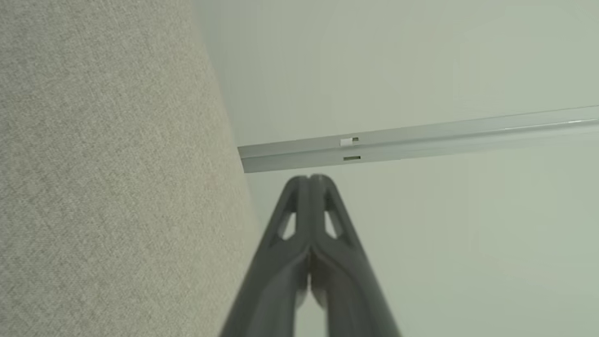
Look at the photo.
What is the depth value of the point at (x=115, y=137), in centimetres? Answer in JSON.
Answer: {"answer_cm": 23.1}
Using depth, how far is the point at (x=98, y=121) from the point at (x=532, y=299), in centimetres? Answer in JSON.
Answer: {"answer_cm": 102.7}
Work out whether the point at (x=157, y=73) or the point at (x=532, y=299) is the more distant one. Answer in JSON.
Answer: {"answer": "point at (x=532, y=299)"}
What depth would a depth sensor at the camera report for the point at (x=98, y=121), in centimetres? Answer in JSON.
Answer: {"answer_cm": 21.9}
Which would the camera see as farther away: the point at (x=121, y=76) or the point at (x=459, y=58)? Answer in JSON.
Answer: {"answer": "point at (x=459, y=58)"}
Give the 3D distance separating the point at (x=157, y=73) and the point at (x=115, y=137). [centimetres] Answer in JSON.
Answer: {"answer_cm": 7.5}
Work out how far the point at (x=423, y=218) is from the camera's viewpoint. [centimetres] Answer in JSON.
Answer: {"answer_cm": 84.1}
